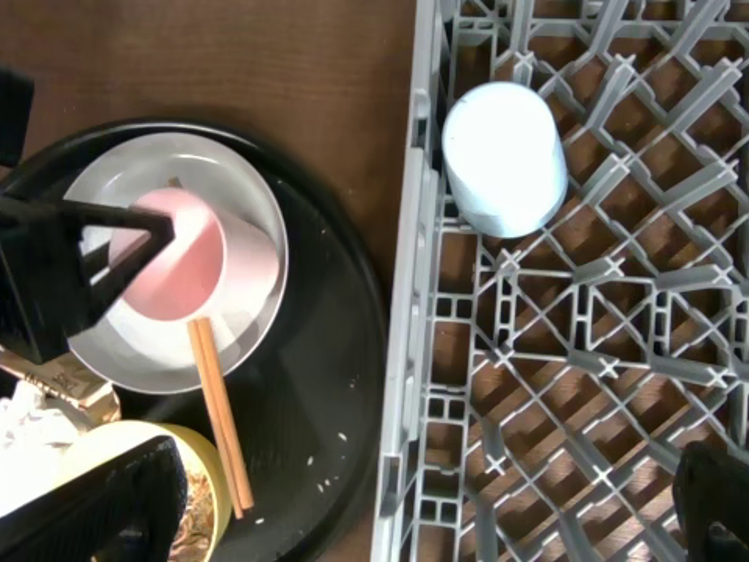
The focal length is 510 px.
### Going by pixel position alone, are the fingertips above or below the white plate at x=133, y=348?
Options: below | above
below

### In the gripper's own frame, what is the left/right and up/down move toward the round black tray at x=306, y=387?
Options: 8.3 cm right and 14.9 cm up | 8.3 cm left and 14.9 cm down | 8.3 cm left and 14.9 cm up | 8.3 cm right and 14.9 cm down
8.3 cm left and 14.9 cm down

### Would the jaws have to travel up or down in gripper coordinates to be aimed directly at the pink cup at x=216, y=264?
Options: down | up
down

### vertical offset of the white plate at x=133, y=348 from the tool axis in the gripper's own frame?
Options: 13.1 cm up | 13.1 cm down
13.1 cm down

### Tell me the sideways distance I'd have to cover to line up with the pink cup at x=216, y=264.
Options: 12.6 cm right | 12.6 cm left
12.6 cm left

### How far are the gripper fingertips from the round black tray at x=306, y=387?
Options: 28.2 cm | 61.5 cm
28.2 cm

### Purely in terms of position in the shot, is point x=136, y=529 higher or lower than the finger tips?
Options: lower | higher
lower

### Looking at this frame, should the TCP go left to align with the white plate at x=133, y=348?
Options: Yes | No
Yes

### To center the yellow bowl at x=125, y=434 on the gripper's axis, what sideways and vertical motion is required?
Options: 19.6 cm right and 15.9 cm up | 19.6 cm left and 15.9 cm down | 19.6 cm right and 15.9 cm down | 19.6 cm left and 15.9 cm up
19.6 cm left and 15.9 cm down

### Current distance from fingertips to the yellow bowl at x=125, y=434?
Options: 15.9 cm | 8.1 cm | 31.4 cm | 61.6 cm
31.4 cm

